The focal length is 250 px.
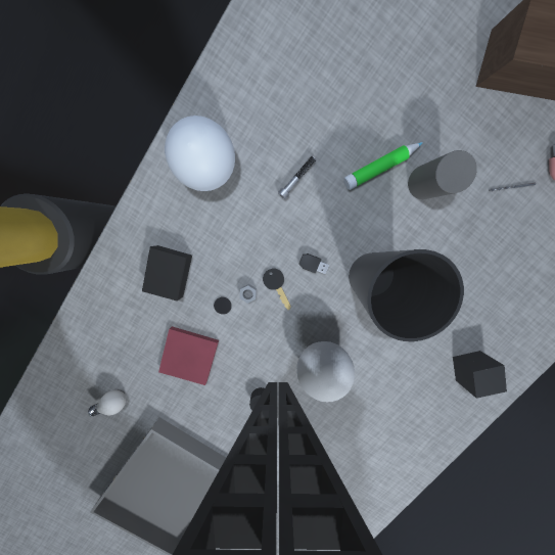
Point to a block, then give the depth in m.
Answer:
(167, 273), 0.285 m

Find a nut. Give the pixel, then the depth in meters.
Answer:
(245,297), 0.307 meters

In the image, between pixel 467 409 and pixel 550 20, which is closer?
pixel 550 20

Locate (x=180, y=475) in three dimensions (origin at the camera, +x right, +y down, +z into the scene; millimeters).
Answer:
(-142, 287, 360)

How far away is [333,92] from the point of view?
270 millimetres

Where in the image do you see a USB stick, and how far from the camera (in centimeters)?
(313,264), 29.6 centimeters

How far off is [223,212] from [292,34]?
0.193m

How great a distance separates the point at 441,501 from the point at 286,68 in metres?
2.129

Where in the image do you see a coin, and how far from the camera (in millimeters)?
(222, 306), 313 millimeters

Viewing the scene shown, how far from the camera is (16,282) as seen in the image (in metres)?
1.203

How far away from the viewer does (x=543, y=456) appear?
4.544 ft

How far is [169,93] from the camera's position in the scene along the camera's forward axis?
3.445 ft

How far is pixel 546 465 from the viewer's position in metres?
1.397

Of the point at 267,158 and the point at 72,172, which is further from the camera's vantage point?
the point at 72,172

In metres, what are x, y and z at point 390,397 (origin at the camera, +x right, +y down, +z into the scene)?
(0.153, 0.161, 0.339)

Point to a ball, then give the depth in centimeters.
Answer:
(325,371), 26.4 centimeters

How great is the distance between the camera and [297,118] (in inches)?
10.82

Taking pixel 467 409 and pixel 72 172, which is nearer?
pixel 467 409

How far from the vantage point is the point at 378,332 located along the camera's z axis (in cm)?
32.2

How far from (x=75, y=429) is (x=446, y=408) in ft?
1.693

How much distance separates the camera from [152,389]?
0.338 metres

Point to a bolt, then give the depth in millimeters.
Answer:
(296,178), 277 millimeters

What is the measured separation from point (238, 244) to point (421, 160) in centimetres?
22.7
